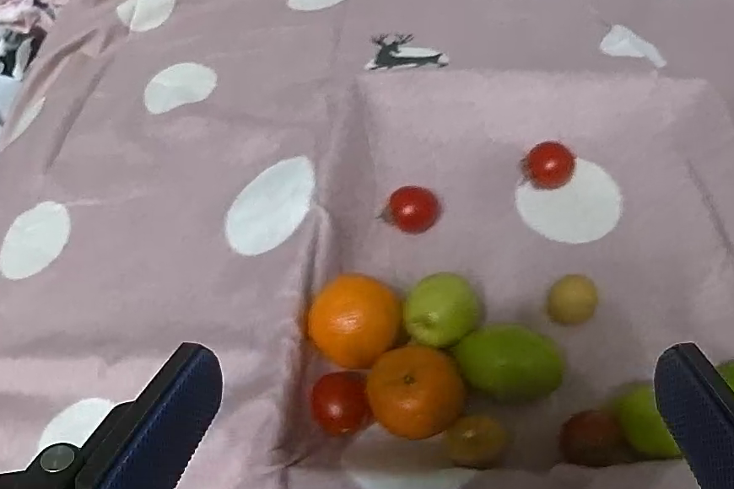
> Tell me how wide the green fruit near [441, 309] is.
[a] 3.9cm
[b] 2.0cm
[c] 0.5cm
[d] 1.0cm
[a]
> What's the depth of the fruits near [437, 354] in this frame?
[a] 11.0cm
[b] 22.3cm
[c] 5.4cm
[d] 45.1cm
[b]
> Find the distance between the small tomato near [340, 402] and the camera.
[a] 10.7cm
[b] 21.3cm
[b]
